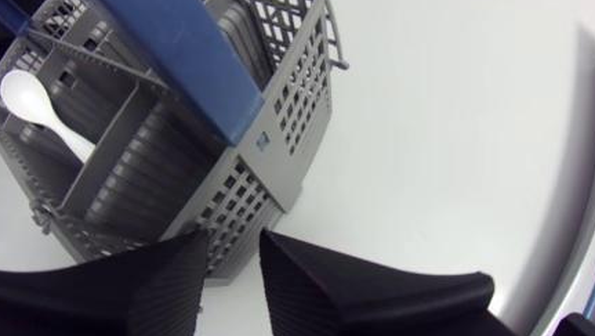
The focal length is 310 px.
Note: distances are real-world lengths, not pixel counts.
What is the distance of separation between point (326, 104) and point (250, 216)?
0.09 meters

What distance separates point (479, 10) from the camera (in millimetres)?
244

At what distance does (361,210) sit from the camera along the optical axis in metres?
0.20

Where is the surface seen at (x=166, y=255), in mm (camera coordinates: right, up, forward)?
(-30, -21, 67)

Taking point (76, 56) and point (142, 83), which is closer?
point (142, 83)

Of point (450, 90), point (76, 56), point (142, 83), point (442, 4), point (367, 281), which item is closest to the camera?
point (367, 281)

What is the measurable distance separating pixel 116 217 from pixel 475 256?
21.7cm

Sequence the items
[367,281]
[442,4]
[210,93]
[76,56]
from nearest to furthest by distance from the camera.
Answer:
[367,281]
[210,93]
[76,56]
[442,4]

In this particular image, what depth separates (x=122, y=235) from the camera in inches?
5.50

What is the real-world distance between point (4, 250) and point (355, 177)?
0.37 meters

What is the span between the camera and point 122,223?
13.9cm

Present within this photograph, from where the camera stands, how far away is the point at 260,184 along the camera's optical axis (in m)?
0.14

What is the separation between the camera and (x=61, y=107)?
0.16 metres

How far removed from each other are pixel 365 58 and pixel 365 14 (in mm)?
52

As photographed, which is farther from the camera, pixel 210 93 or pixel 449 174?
pixel 449 174

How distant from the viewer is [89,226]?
118 millimetres

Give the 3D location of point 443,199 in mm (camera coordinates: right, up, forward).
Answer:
(100, -22, 197)

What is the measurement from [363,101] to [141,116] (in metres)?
0.16

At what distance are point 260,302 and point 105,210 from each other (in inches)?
4.46

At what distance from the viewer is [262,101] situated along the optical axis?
105 mm

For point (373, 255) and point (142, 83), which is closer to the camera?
point (142, 83)

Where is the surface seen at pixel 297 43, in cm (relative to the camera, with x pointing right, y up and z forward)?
(0.1, 4.7, 11.3)

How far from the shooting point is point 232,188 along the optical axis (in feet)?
0.39
